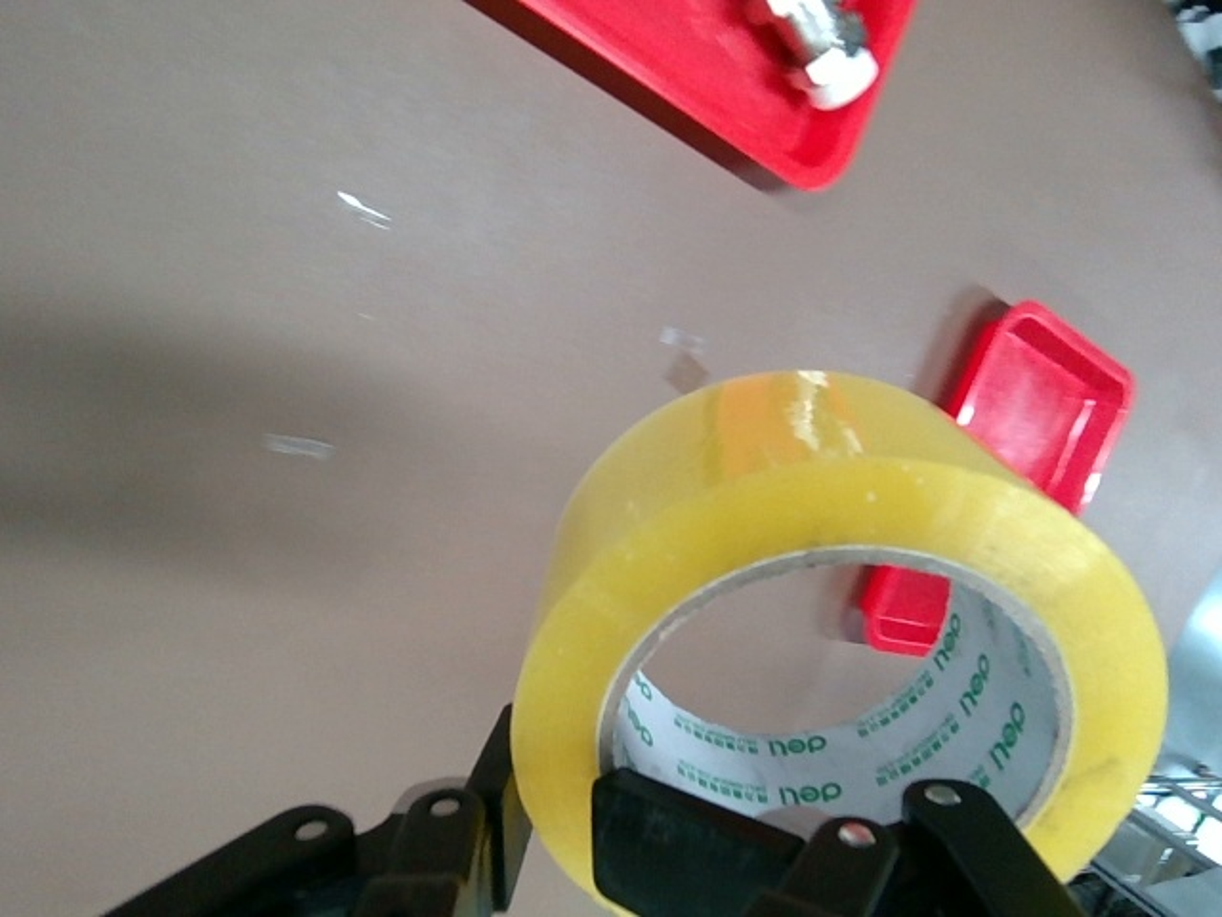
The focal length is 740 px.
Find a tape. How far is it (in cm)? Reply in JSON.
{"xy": [760, 476], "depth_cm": 10.6}
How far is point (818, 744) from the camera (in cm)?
17.2
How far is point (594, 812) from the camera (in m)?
0.12
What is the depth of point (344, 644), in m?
0.45
